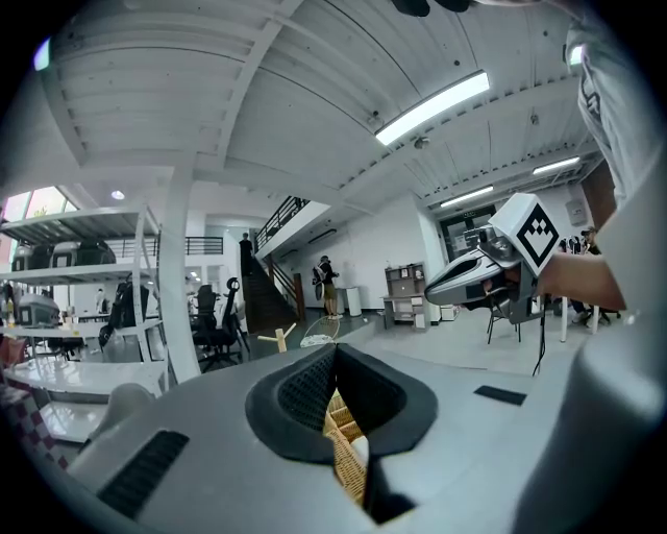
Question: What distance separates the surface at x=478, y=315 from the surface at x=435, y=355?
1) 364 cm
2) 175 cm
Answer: 2

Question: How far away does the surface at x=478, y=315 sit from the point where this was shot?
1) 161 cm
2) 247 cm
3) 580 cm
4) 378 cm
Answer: 2

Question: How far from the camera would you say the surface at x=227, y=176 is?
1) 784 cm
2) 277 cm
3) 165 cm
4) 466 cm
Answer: 3

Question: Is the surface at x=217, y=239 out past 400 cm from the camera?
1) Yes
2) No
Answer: 1

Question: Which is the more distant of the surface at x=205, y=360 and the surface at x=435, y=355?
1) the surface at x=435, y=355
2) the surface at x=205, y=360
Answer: 1

